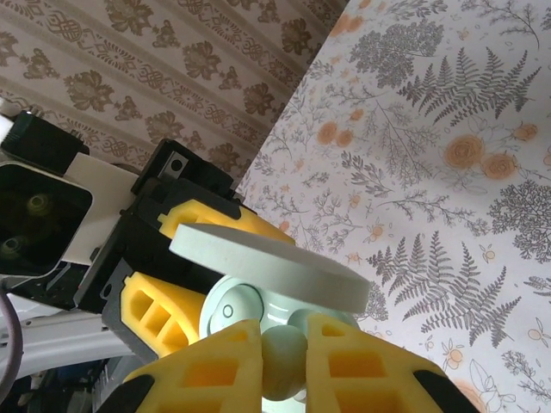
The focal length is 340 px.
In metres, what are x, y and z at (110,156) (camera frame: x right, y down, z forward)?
(-0.305, -0.091, 0.608)

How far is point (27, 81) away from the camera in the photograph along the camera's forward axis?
0.503 m

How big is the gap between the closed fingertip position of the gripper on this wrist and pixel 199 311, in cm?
5.2

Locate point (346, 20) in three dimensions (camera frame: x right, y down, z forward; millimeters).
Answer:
(121, -329, 590)

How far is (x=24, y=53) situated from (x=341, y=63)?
484 millimetres

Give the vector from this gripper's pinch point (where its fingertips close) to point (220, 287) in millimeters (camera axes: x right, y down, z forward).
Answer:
(-21, -7, 25)

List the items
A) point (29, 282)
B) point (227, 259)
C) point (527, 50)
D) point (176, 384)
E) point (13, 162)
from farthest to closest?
point (527, 50)
point (29, 282)
point (13, 162)
point (227, 259)
point (176, 384)

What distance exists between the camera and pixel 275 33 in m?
0.643

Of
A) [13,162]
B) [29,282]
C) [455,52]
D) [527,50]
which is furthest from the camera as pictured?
[455,52]

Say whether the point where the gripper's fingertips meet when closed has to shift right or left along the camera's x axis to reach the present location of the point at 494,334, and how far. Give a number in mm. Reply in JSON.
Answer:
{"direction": "right", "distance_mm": 191}

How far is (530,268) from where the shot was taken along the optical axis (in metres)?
0.291

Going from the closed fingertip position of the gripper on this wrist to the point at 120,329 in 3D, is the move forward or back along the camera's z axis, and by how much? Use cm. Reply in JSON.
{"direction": "forward", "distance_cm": 4.7}

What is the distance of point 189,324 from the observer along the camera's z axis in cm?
12.6

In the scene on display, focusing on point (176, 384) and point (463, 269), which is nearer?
point (176, 384)

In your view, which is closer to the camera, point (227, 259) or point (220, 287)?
point (227, 259)

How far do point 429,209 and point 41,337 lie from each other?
0.447 meters

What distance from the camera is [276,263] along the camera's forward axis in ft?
0.258

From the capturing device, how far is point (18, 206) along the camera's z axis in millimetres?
121

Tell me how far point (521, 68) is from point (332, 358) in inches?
16.15

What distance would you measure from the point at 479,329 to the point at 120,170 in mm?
324

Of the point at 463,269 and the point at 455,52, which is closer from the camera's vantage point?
the point at 463,269

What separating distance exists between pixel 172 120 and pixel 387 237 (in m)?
0.448

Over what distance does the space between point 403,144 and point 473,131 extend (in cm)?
8.1

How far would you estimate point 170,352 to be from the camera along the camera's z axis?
126 mm

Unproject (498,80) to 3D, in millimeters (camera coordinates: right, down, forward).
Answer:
(241, -137, 362)

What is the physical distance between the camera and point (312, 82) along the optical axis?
23.79 inches

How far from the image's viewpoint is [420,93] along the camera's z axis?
0.431m
